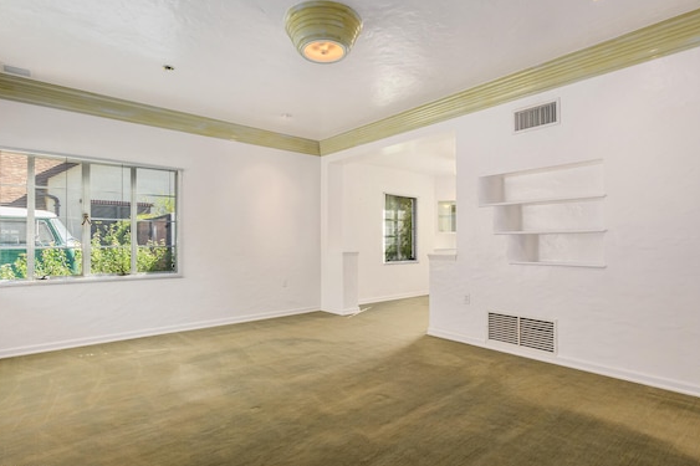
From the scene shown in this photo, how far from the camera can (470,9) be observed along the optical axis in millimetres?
2968

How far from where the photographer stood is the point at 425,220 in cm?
901

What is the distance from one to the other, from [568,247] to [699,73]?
1741 millimetres

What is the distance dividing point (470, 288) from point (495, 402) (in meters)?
1.79

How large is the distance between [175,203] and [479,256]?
4090mm

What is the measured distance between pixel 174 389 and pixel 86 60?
3.23m

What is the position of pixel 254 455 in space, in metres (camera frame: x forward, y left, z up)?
(2.26, 0.55, -1.28)

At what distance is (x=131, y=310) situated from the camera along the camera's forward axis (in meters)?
5.01

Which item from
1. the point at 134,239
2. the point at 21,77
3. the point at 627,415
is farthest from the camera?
the point at 134,239

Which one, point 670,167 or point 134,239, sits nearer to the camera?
point 670,167

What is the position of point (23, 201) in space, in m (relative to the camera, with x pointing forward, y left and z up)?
(4.45, 3.64, 0.35)

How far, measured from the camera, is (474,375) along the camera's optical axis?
350 cm

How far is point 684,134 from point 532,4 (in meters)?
1.62

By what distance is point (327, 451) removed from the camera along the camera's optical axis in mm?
2275

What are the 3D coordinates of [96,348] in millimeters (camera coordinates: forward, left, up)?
(4538, 2896, -1322)

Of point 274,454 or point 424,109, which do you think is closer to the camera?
point 274,454

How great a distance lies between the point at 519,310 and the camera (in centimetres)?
412

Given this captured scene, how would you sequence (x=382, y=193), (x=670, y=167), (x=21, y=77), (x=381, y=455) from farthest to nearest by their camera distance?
(x=382, y=193) → (x=21, y=77) → (x=670, y=167) → (x=381, y=455)

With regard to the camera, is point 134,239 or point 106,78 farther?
point 134,239

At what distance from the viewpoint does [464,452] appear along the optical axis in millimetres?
2242

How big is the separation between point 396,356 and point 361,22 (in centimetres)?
319

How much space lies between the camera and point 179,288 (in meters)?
5.38

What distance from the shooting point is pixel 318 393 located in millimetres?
3158
